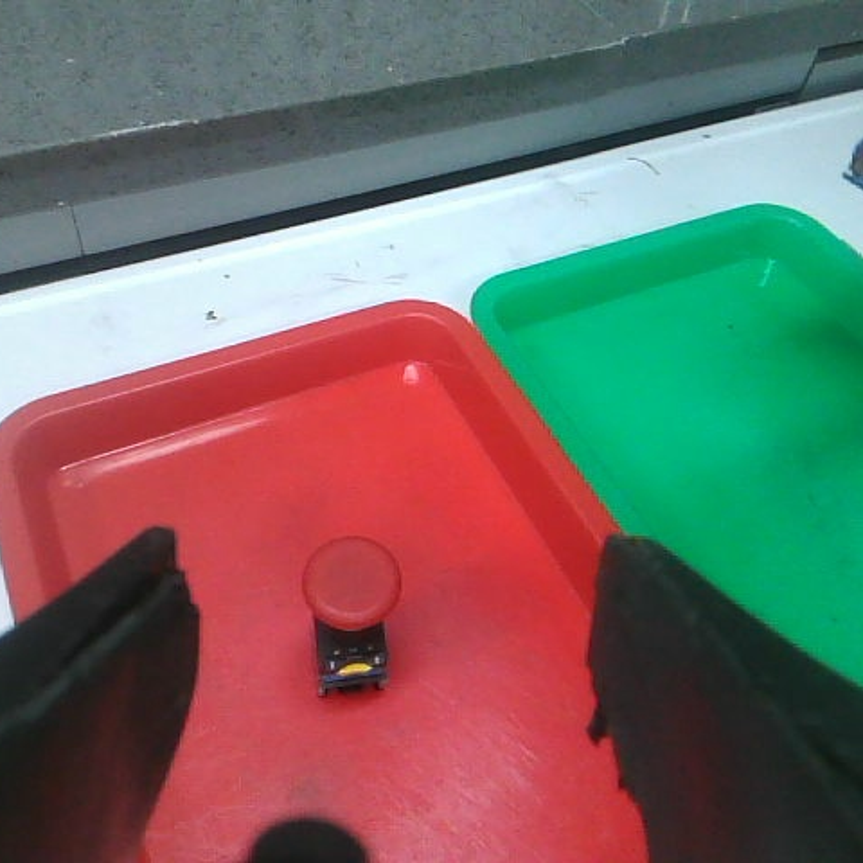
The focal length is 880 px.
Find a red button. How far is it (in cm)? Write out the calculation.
Location: (351, 583)
Edges: (304, 595), (398, 571)
Apparent size = √((398 - 304)² + (595 - 571)²) = 97 px
Real size ≈ 3.7 cm
Depth = focal length · real size / apparent size = 880 · 3.7 / 97 = 33.6 cm
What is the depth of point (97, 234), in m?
0.541
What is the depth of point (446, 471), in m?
0.466
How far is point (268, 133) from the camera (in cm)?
52.7
